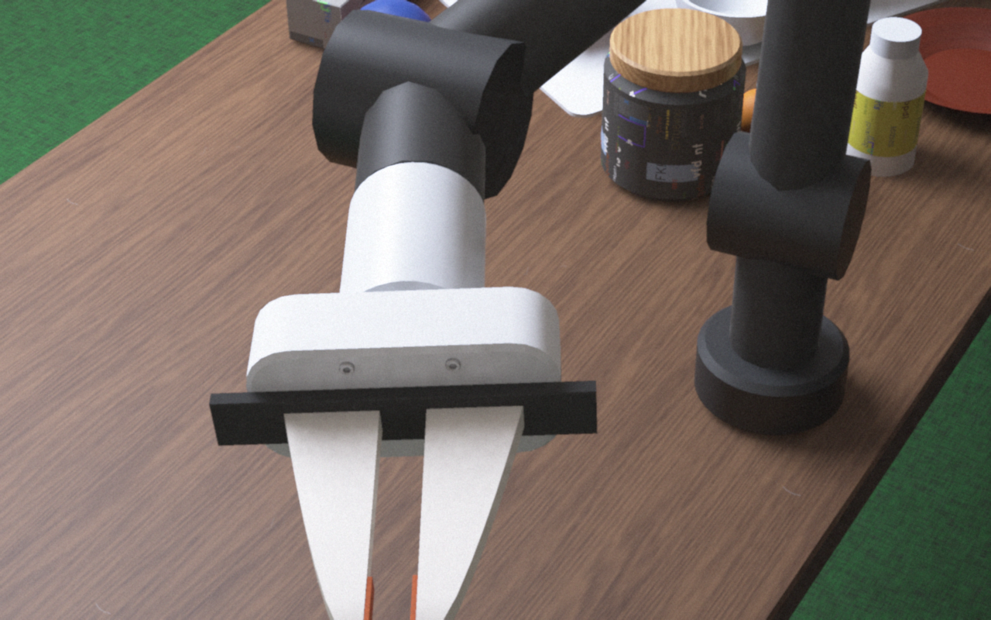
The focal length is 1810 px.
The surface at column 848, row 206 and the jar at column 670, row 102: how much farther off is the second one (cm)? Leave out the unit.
20.8

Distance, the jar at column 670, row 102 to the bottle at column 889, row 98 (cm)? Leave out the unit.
14.5

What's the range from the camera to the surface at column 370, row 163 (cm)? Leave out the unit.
66.1

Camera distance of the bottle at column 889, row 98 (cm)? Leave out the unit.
112.9

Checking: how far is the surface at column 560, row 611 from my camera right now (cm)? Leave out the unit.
87.6

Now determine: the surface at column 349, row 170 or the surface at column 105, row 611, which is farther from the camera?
surface at column 349, row 170

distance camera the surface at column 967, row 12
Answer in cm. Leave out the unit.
129.5

